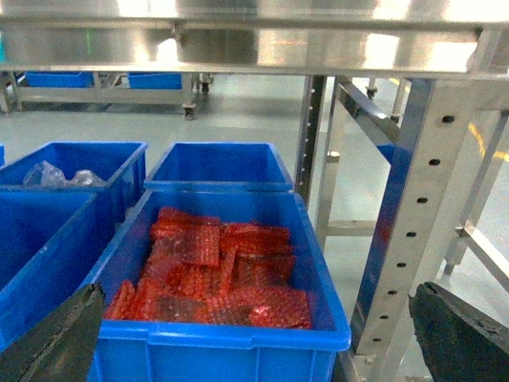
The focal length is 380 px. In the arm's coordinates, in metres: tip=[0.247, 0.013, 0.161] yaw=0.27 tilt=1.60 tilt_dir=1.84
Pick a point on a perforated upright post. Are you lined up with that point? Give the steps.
Perforated upright post: at (414, 229)
Going straight down, the gripper lands: below the image
Offset right in the image ≈ 0.231 m
Offset up in the image ≈ 0.339 m
Image right, in the arm's axes = (cos(yaw), sin(yaw)) = (cos(0.27), sin(0.27)) = (0.964, 0.267)
Image up, in the arm's axes = (-sin(yaw), cos(yaw)) = (-0.267, 0.964)
Move = offset right · image right + offset up · image up = 0.231 · (0.964, 0.267) + 0.339 · (-0.267, 0.964) = (0.132, 0.388) m
New position = tip + move = (0.247, 0.013) + (0.132, 0.388) = (0.379, 0.401) m
Length of the move = √(0.132² + 0.388²) = 0.410 m
Lined up (within 0.02 m)? 0.410 ≥ 0.02, so no
